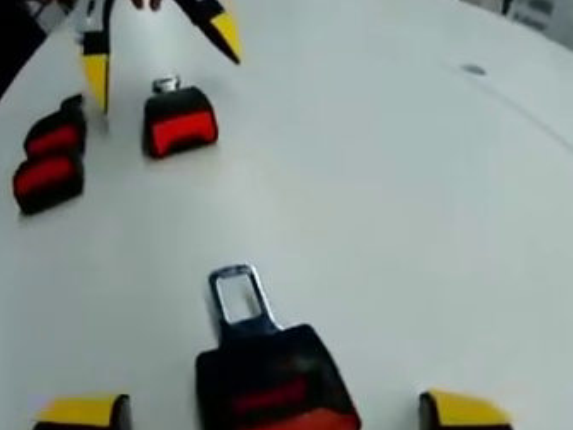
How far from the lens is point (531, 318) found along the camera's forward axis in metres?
0.15

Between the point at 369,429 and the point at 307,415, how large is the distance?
0.131 ft

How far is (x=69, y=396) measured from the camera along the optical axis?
121 millimetres

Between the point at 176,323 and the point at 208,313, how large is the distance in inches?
0.62

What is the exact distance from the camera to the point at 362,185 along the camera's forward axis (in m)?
0.22

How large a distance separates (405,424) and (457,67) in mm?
414

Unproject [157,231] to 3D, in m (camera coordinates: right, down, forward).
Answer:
(-0.072, 0.009, 0.193)

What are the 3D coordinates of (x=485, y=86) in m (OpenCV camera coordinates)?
(0.231, -0.151, 0.352)

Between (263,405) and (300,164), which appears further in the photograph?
(300,164)

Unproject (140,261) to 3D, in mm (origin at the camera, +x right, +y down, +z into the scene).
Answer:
(-76, 24, 177)

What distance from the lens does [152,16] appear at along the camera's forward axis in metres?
0.66

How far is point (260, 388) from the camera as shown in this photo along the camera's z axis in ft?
0.34

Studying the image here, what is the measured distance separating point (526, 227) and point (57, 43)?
0.87m

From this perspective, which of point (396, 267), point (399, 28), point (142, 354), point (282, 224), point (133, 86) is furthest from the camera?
point (399, 28)

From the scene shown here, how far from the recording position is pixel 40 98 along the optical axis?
14.49 inches

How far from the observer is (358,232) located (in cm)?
19.3

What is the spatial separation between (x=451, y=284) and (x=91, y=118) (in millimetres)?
329

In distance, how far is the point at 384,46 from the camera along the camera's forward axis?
43.0 cm

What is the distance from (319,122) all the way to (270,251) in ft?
0.45

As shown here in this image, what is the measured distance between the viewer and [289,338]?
11.9 centimetres

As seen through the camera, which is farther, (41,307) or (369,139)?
(369,139)

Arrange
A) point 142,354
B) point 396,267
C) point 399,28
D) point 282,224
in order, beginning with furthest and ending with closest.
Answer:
point 399,28, point 282,224, point 396,267, point 142,354

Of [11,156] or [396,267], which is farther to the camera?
[11,156]
